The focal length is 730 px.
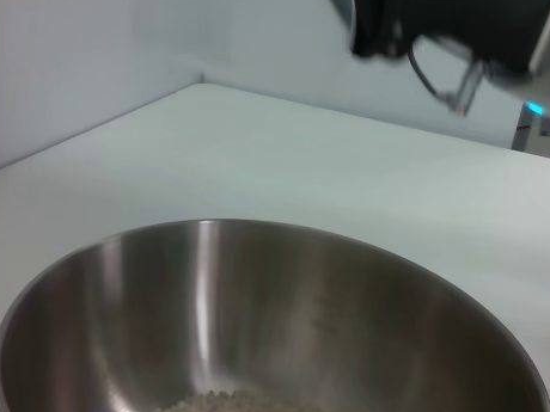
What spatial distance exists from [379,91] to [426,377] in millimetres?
586

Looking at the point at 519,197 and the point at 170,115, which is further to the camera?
the point at 170,115

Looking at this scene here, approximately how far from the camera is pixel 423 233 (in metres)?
0.628

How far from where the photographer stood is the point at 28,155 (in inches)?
26.51

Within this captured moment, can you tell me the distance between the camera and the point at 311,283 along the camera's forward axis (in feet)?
1.353

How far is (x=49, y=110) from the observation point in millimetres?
685

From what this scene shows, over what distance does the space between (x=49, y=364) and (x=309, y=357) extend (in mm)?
148

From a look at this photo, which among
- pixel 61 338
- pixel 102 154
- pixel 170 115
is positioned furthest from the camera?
pixel 170 115

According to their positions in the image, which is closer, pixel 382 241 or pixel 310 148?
pixel 382 241

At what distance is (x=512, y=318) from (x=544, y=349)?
0.035 meters

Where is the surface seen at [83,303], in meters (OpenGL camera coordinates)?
(-0.092, -0.047, -0.348)

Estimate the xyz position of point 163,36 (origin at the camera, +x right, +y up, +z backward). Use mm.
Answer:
(-132, 201, -851)

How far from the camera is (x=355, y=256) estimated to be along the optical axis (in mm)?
406

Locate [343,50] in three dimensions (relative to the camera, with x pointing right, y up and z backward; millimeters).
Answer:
(85, 192, -905)

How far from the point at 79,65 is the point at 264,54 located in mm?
299

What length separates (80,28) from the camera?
697 mm

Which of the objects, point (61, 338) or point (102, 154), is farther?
point (102, 154)

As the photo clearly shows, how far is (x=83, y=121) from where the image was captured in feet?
2.440

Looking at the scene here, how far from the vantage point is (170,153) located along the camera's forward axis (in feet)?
2.401

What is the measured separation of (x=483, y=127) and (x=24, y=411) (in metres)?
0.711

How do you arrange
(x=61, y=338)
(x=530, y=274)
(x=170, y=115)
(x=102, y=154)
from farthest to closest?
1. (x=170, y=115)
2. (x=102, y=154)
3. (x=530, y=274)
4. (x=61, y=338)

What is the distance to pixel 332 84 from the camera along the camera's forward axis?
92.6 centimetres

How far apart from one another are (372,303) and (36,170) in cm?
38.0
